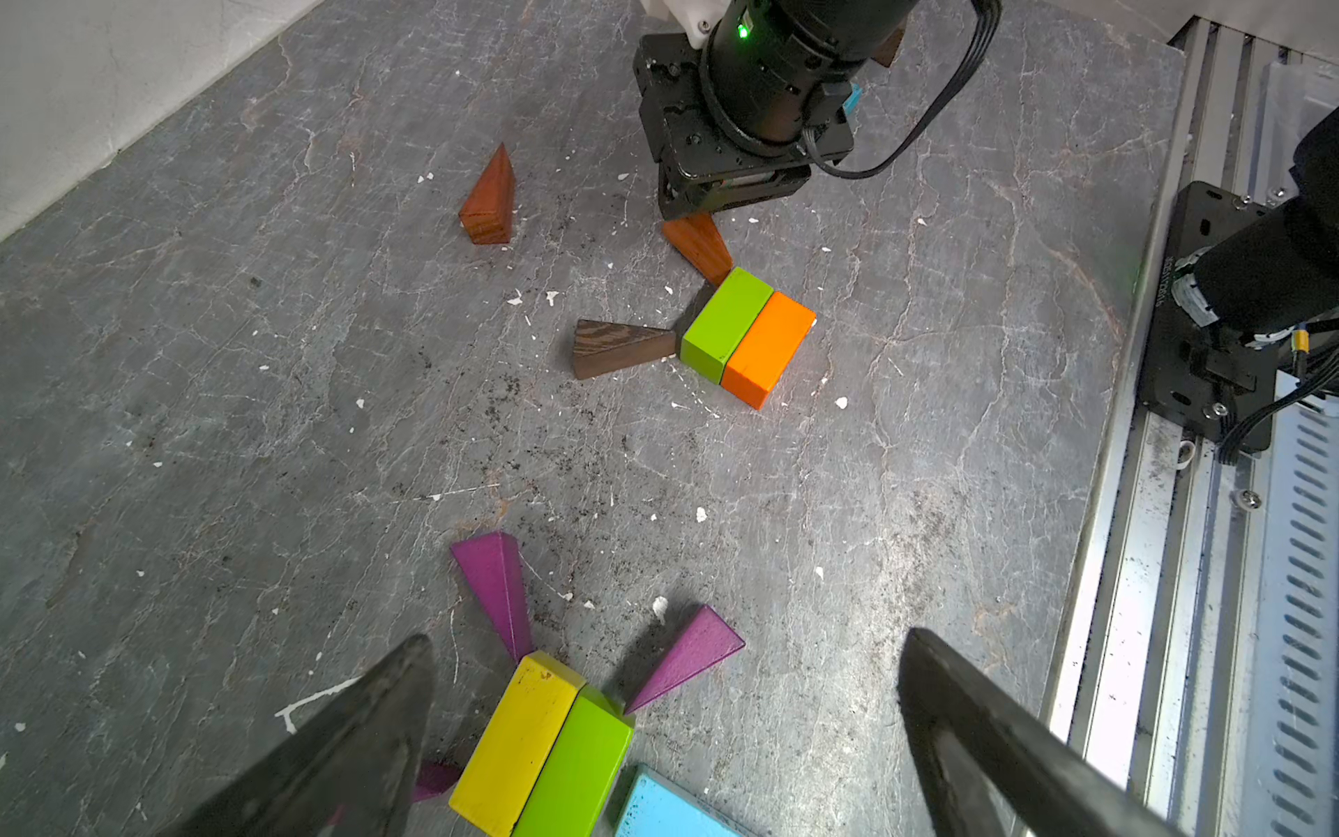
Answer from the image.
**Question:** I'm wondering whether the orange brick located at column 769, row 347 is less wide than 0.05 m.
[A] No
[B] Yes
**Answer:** B

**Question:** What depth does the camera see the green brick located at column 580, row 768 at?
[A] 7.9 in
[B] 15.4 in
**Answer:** A

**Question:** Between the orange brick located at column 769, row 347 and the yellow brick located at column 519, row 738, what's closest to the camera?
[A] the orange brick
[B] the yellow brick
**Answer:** B

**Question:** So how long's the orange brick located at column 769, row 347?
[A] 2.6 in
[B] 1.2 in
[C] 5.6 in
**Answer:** A

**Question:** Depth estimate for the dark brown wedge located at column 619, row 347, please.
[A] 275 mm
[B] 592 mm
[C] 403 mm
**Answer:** A

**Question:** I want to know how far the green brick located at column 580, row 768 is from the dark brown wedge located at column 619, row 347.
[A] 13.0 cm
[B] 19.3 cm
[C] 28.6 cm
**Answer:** B

